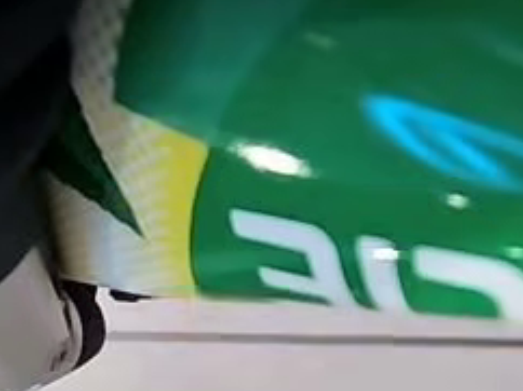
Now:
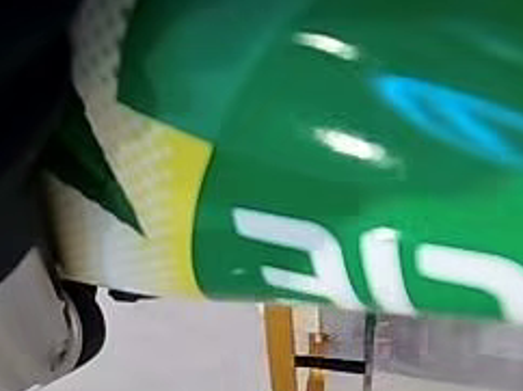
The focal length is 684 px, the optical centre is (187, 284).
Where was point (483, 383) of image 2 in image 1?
out of view
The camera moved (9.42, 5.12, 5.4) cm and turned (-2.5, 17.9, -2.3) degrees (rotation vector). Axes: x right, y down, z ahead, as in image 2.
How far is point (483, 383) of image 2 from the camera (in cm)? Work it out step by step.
In image 1: out of view, so can't triangulate
Estimated depth ≈ 51.0 cm
